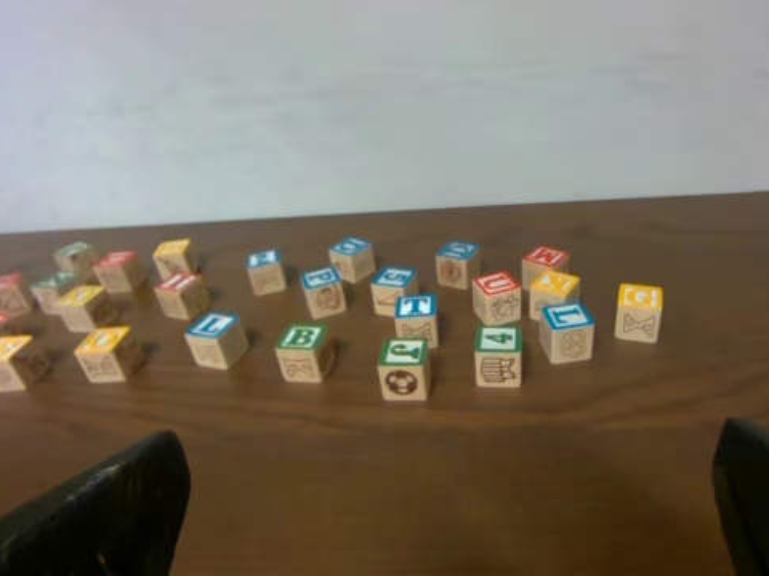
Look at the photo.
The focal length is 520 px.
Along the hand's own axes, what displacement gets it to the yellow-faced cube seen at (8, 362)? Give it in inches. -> Left by 12.4 in, down by 5.3 in and forward by 9.6 in.
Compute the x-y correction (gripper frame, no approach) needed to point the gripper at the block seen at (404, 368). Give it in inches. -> Left by 1.0 in and down by 4.6 in.
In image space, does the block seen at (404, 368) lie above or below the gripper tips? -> Above.
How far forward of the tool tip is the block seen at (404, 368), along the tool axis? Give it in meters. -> 0.211 m.
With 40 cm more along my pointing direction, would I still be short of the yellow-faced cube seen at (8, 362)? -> No.
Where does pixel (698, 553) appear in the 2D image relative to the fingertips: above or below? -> Below.
